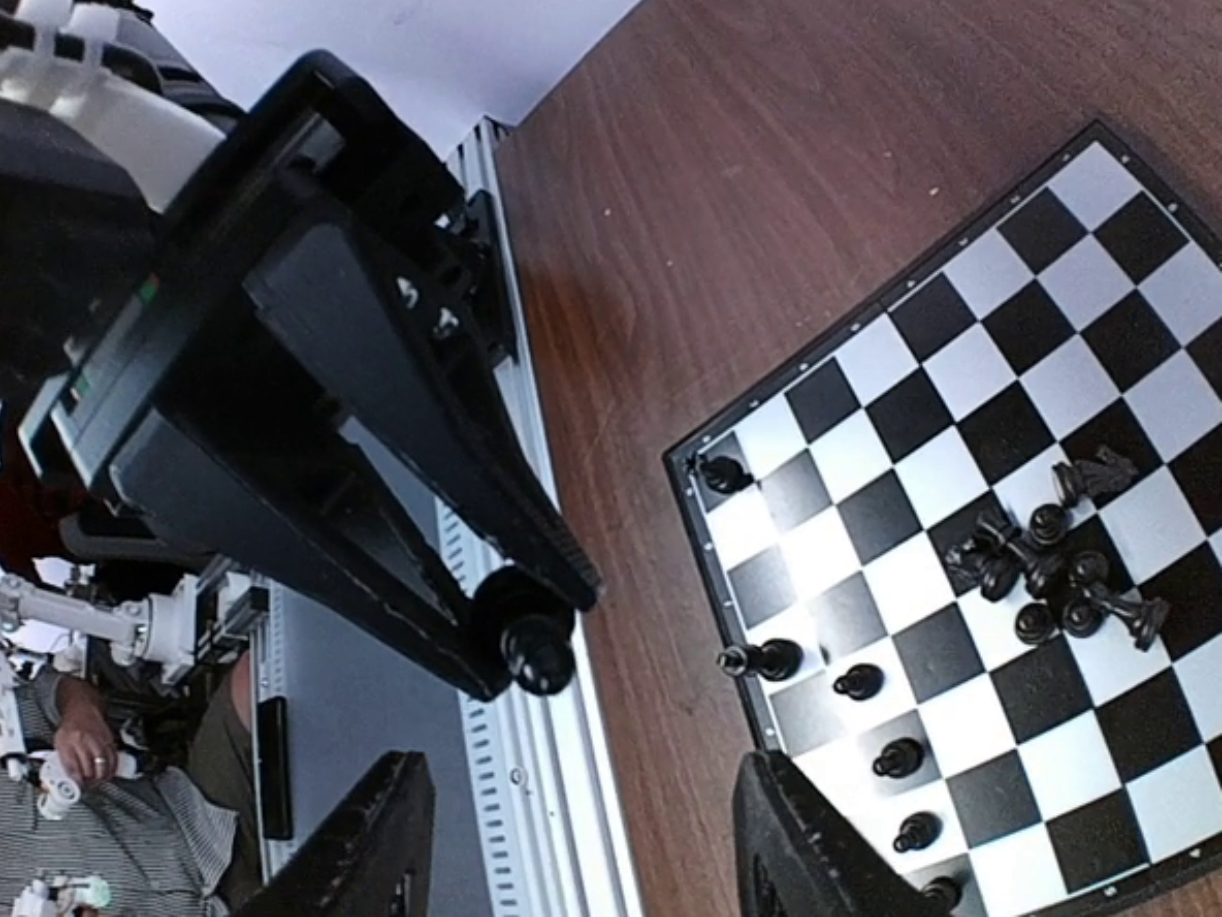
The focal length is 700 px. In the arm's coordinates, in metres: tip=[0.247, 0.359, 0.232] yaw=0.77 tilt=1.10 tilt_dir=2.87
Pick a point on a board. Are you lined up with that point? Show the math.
Board: at (872, 370)
Going straight down, the gripper lands at: (959, 723)
Gap right in the picture: about -0.011 m
Gap up in the picture: about 0.155 m
Picture right, in the arm's axes = (cos(yaw), sin(yaw)) = (cos(0.77), sin(0.77)) = (0.718, 0.696)
Picture up, in the arm's axes = (-sin(yaw), cos(yaw)) = (-0.696, 0.718)
Move = gap right * picture right + gap up * picture up = -0.011 * (0.718, 0.696) + 0.155 * (-0.696, 0.718) = (-0.116, 0.104) m
Target = tip + move = (0.247, 0.359) + (-0.116, 0.104) = (0.131, 0.463) m
Length of the move = sqrt((-0.116)^2 + 0.104^2) = 0.156 m
Lined up (within 0.02 m)? 0.156 >= 0.02, so no
